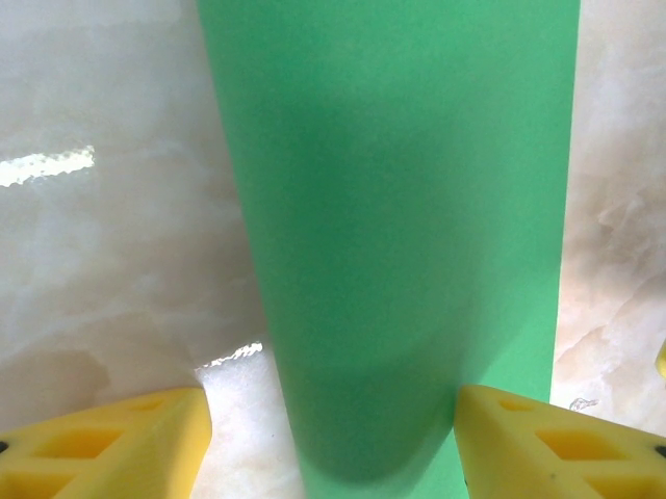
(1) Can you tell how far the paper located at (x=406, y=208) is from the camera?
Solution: 8.6 centimeters
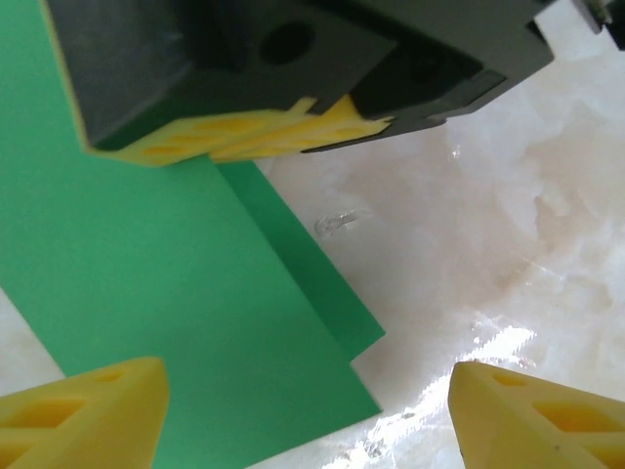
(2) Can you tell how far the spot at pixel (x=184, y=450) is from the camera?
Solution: 11.2 centimeters
